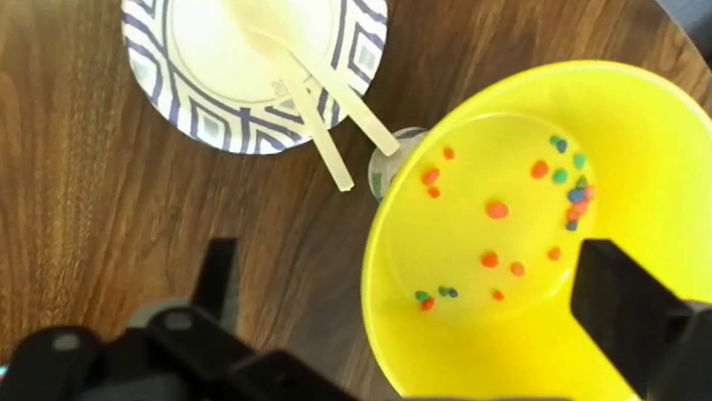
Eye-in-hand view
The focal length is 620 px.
how far is it the spot at 241,26 to the spot at 151,43
[cm]
Answer: 5.9 cm.
Let me know the depth of the patterned plate at 153,12. [cm]
Answer: 34.0 cm.
What's the z-distance of the spot at 345,233 from the camera (cm)?
Answer: 44.3 cm.
Checking: how far is the spot at 106,142 from my camera right now (cm)?
Answer: 37.8 cm.
From this vantage point, how far off is the spot at 481,169 (cm)?
Answer: 32.4 cm.
Camera distance of the spot at 95,24 (cm)?
Answer: 35.6 cm.
dist the patterned plate at 153,12 to the spot at 95,24 (cm)?
Answer: 4.4 cm.
